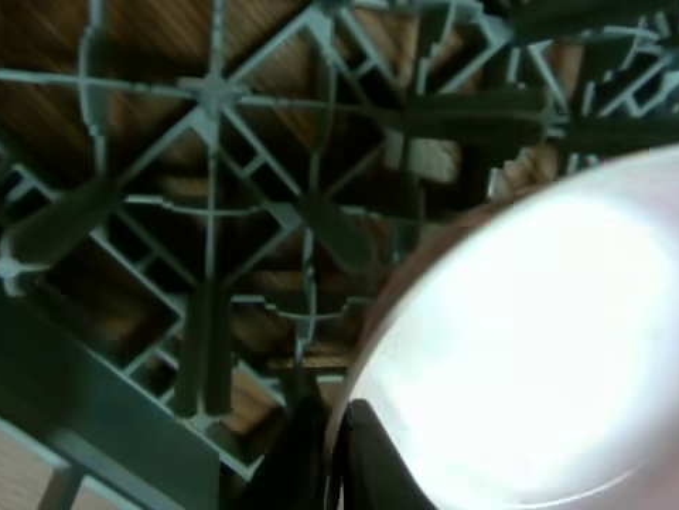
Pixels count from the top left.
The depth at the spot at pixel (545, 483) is 13.0 centimetres.
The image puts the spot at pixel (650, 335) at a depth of 12.5 centimetres.
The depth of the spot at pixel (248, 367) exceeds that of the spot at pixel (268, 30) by 3.2 centimetres.
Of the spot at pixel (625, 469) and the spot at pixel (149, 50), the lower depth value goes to the spot at pixel (625, 469).
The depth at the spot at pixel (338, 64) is 16.3 centimetres.
